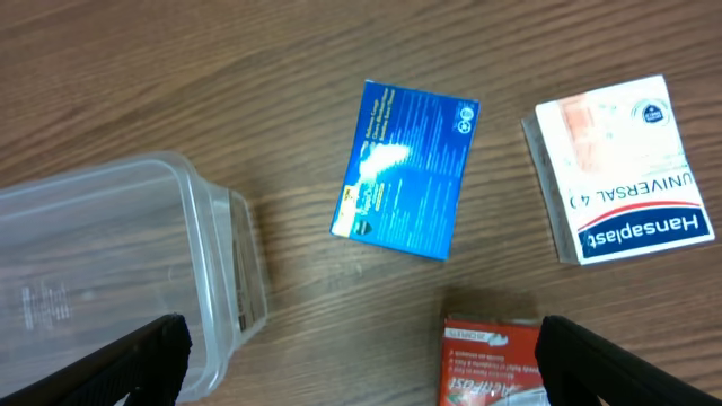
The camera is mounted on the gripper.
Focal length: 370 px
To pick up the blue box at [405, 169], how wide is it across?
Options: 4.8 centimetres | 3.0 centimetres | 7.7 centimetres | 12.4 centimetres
7.7 centimetres
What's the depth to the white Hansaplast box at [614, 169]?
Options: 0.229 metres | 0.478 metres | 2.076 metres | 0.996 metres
0.229 metres
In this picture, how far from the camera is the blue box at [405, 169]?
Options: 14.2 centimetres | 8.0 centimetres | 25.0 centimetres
25.0 centimetres
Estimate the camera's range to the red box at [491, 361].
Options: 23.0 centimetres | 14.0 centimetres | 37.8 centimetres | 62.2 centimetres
23.0 centimetres
